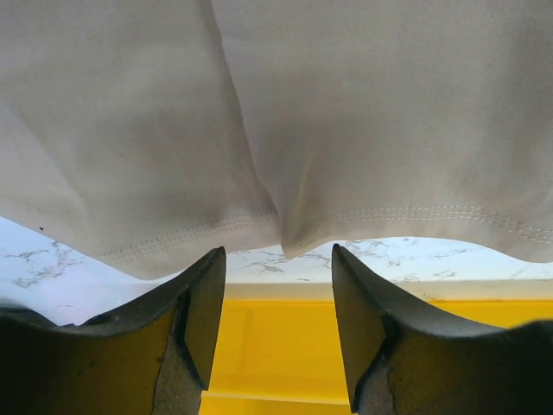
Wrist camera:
Is the camera closer to the spot at (x=488, y=141) than to the spot at (x=431, y=192)?
yep
Depth check: is the spot at (x=162, y=383) in front of the spot at (x=168, y=47) from the camera's point of view?
yep
If I'm looking through this camera, how far away is the spot at (x=349, y=92)? In cm, please.
11.2 centimeters
